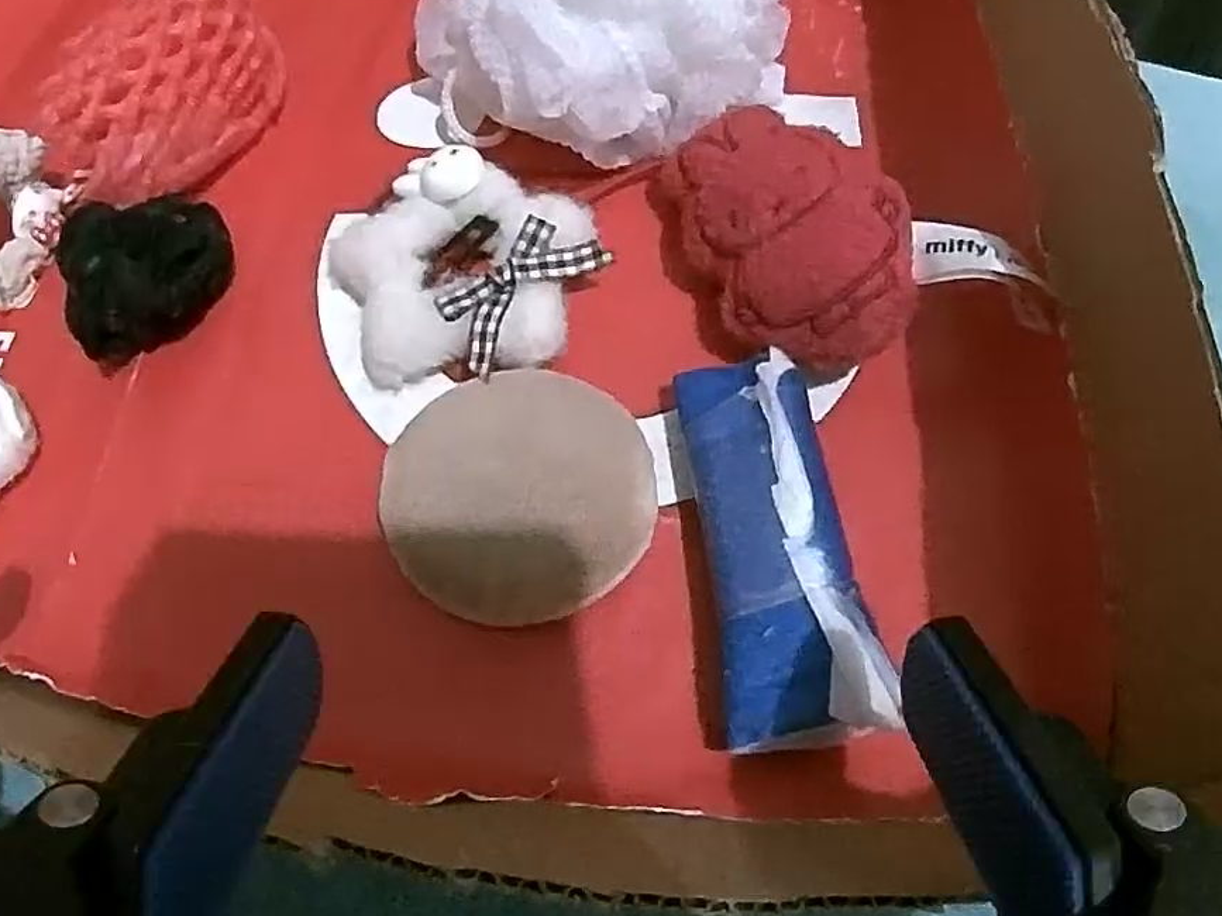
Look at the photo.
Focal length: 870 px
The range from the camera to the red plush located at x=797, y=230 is seven inches.
